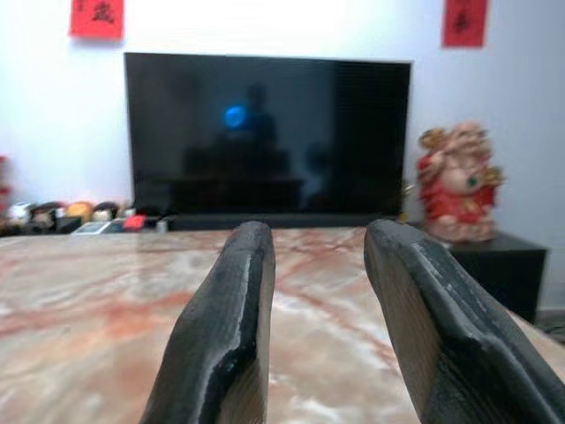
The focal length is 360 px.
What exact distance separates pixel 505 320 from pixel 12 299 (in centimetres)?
58.1

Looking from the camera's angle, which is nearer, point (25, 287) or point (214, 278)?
point (214, 278)

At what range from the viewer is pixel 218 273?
0.239 feet

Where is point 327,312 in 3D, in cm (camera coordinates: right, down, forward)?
(5.7, 12.8, 43.6)

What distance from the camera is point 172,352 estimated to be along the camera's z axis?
2.38 inches

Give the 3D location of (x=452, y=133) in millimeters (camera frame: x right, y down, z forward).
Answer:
(648, -283, 1342)

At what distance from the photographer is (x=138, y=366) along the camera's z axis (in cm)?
33.3

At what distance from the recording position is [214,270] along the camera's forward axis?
7.5 centimetres

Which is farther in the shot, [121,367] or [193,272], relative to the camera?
[193,272]

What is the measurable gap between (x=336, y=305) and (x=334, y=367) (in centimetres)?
12.7

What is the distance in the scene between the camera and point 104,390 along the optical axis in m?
0.299

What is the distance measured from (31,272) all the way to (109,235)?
0.261 m

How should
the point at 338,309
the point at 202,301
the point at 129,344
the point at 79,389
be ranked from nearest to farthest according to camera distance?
the point at 202,301, the point at 79,389, the point at 129,344, the point at 338,309

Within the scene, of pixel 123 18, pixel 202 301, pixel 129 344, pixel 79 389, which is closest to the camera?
pixel 202 301

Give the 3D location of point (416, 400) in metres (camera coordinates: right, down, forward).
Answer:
(0.028, 0.041, 0.075)

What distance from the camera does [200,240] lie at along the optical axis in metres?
0.755

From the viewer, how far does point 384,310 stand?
0.093 metres

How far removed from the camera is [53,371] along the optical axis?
1.068 ft

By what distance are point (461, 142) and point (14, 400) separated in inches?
55.77

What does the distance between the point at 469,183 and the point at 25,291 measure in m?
1.357

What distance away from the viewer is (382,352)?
1.161ft

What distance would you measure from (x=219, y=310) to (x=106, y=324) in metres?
0.409

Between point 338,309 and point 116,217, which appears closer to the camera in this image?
point 338,309
